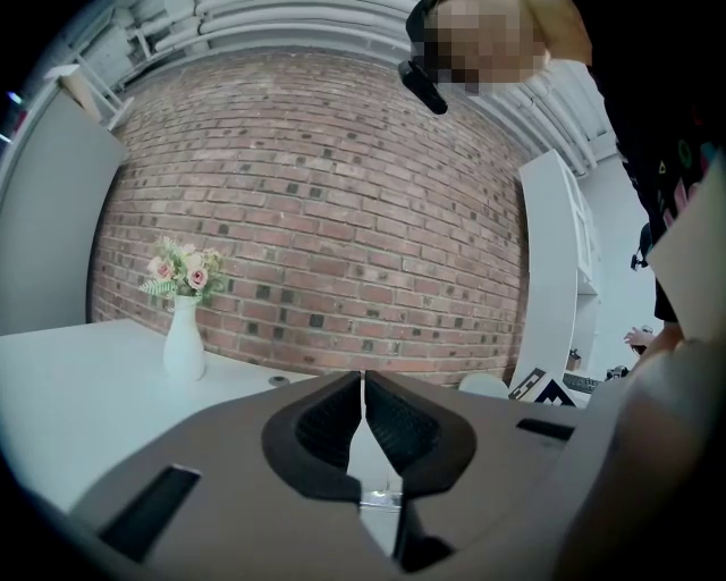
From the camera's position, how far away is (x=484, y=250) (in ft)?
2.314

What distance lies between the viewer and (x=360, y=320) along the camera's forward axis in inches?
22.37

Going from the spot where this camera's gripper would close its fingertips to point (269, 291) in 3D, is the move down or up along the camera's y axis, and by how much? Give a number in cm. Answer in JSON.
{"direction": "up", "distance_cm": 4.5}

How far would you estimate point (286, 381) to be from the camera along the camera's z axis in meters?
0.434

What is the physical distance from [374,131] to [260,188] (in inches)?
21.34

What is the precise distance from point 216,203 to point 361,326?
0.681 meters

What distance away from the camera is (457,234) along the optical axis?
2.195ft

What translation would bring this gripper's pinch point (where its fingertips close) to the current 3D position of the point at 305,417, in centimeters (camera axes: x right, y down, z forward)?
(-3.0, -0.5, -5.7)

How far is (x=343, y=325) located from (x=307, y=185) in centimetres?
50.0

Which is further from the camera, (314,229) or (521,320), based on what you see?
(521,320)

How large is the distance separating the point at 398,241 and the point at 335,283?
0.274 metres

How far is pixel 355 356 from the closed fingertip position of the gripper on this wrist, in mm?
489

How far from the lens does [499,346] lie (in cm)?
72.4

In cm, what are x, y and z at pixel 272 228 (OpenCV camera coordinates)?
(-29.9, -19.7, 51.0)

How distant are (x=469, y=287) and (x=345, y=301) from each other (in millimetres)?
532

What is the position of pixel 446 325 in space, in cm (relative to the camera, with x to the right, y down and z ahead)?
(33.3, 14.9, 64.7)

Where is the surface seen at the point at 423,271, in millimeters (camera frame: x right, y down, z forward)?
(225, -63, 625)

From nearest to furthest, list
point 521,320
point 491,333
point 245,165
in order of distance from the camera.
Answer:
point 245,165, point 491,333, point 521,320

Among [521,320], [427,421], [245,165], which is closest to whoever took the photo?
[427,421]

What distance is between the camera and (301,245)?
0.529m

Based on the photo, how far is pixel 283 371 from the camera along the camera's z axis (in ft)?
1.603

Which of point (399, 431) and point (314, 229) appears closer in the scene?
point (399, 431)

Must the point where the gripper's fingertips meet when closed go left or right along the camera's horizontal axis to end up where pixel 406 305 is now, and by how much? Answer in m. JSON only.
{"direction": "right", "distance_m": 0.147}

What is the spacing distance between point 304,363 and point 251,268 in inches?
14.09

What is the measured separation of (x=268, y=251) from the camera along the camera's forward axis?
1.664ft

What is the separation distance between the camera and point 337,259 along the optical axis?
554mm

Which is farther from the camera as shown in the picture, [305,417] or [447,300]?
[447,300]
